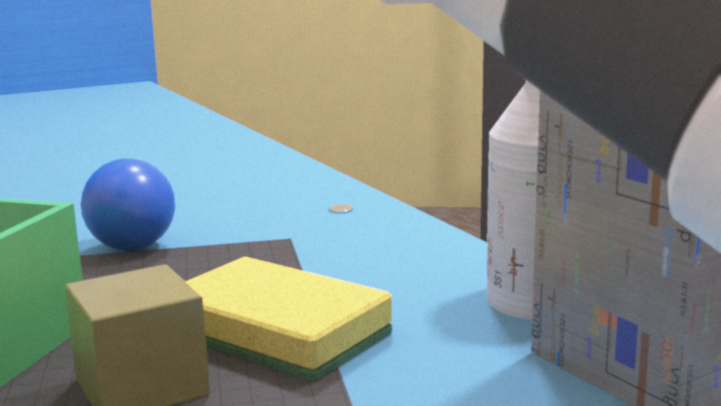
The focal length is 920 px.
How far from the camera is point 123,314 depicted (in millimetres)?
427

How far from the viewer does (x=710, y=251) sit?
0.402 meters

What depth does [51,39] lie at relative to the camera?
1363 mm

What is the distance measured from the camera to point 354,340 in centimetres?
49.4

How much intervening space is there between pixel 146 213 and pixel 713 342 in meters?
0.385

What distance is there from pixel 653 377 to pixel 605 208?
0.081 m

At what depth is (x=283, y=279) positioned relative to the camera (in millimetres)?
542

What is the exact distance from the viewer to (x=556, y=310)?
47.5cm

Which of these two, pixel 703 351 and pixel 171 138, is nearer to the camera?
pixel 703 351

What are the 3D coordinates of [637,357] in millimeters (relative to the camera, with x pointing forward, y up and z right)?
(432, -72, 130)

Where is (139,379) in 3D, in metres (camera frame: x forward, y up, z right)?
(0.439, -0.084, -0.105)

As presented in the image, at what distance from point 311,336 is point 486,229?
1603 mm

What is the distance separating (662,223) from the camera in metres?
0.405

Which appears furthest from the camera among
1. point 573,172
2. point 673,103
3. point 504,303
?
point 504,303

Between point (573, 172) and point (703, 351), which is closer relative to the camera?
point (703, 351)

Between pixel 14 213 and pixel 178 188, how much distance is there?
0.998ft

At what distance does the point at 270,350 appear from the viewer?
0.482 metres
